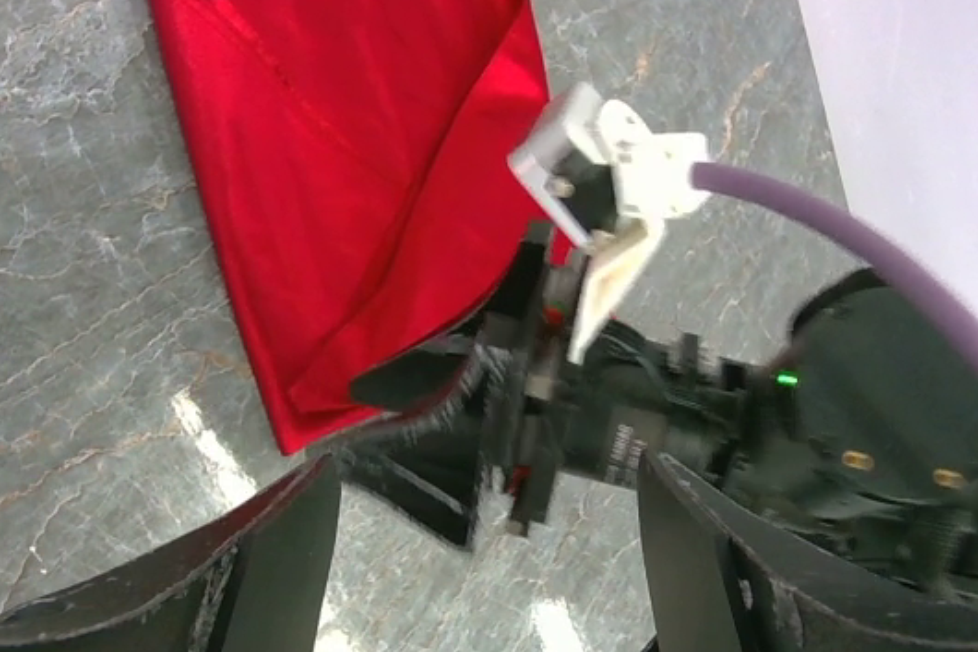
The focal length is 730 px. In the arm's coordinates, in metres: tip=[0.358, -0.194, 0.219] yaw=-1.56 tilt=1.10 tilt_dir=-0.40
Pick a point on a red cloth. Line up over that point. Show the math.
Red cloth: pixel (358, 71)
Spot straight below the gripper: (191, 450)
Error right in the picture ≈ 0.074 m
Error up in the picture ≈ 0.192 m
Picture right, in the arm's axes = (cos(yaw), sin(yaw)) = (cos(-1.56), sin(-1.56)) = (0.011, -1.000)
Picture up, in the arm's axes = (-sin(yaw), cos(yaw)) = (1.000, 0.011)
Move = error right · picture right + error up · picture up = 0.074 · (0.011, -1.000) + 0.192 · (1.000, 0.011) = (0.193, -0.072) m
Goal = tip + move = (0.358, -0.194) + (0.193, -0.072) = (0.551, -0.266) m
Distance to move = √(0.193² + (-0.072)²) = 0.206 m
Lined up before moving (within 0.02 m)? 0.206 ≥ 0.02, so no
